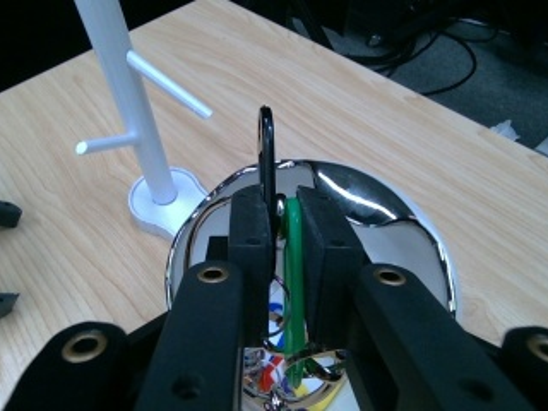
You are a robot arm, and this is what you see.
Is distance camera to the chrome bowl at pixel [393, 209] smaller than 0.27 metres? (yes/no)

yes

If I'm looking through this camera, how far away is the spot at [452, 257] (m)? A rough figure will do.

around 0.28 metres

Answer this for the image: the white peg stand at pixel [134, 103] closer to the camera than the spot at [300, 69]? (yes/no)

yes

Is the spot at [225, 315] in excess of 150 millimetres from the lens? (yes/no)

no

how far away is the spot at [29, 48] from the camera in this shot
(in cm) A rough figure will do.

around 75 centimetres

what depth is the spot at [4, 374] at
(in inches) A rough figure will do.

around 9 inches

